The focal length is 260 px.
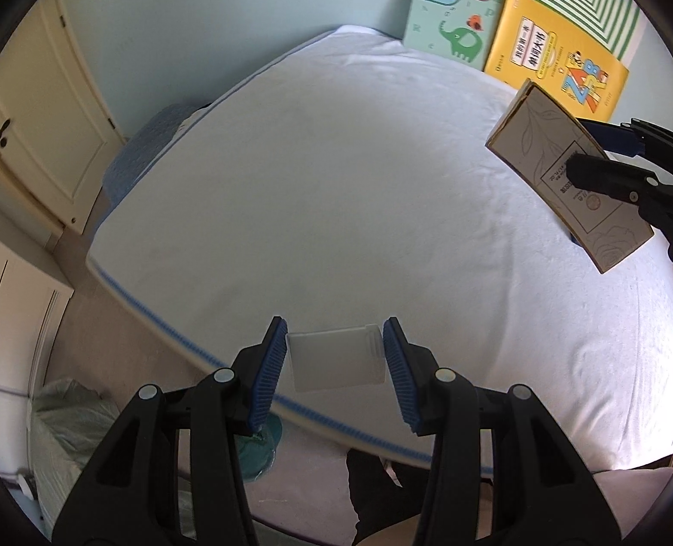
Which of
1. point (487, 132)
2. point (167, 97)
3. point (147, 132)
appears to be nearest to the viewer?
point (487, 132)

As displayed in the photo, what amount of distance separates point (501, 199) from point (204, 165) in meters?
0.305

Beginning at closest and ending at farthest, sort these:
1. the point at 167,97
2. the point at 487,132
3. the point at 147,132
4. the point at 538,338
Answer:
the point at 538,338 → the point at 487,132 → the point at 147,132 → the point at 167,97

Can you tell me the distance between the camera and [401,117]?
0.875ft

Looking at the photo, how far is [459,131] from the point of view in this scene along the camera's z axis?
265mm

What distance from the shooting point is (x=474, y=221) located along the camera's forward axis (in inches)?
8.40

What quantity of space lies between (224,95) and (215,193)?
19.7 centimetres

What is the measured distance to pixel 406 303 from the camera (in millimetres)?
183

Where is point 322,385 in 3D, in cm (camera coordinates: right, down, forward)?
(-0.6, 5.2, 11.3)

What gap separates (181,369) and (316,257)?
2.975 ft

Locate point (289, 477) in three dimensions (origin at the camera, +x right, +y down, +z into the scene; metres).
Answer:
(-0.156, 0.691, 0.685)

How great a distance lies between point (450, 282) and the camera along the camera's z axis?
0.190 meters

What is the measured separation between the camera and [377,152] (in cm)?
24.0

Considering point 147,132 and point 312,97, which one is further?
point 147,132

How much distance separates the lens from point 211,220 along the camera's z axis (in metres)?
0.204

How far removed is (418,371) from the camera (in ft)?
0.258

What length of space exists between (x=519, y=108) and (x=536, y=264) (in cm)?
17.1

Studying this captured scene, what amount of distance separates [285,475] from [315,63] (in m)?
1.087

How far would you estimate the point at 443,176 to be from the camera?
0.762 feet

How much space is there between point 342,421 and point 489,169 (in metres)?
0.281

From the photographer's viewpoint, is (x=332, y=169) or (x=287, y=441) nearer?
(x=332, y=169)

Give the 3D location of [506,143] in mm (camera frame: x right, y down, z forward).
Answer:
(86, -65, 102)

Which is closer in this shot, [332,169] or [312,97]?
[332,169]
